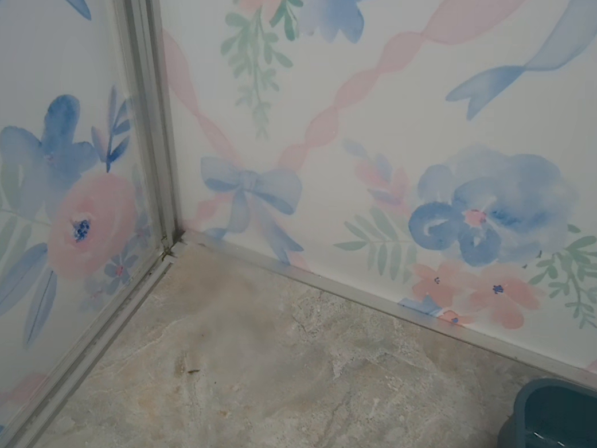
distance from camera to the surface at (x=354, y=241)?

51.2 cm

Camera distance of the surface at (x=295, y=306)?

49.0 cm

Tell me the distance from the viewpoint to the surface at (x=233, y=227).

56.3 cm

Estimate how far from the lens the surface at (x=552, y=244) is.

43.6 cm

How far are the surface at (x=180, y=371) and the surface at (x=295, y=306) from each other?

16.2 cm

